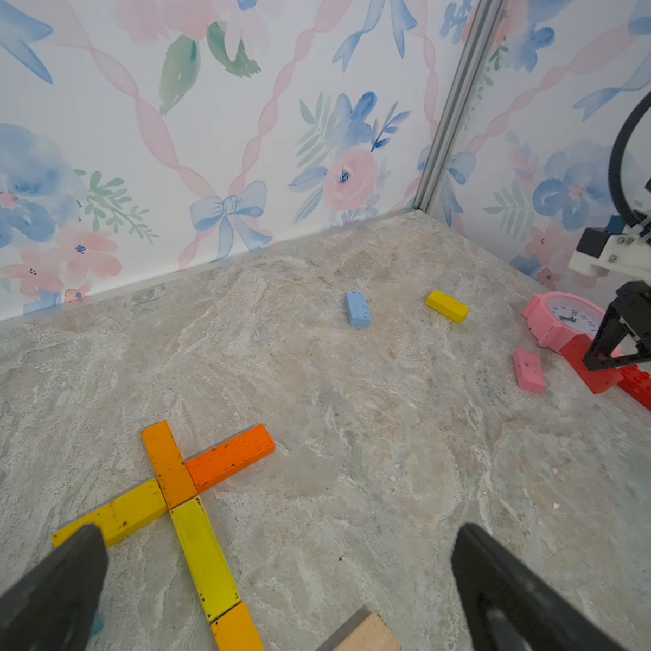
In order to align with the dark yellow block at (240, 631), should the arm translate left or right? -> Left
What is the forward (approach-axis) distance from the jaw tips to the dark yellow block at (240, 631) in cm? -> 8.6 centimeters
How much do I need to move up or down, in my own frame, to center the gripper on the dark yellow block at (240, 631) in cm? -> Down: 22.5 centimeters
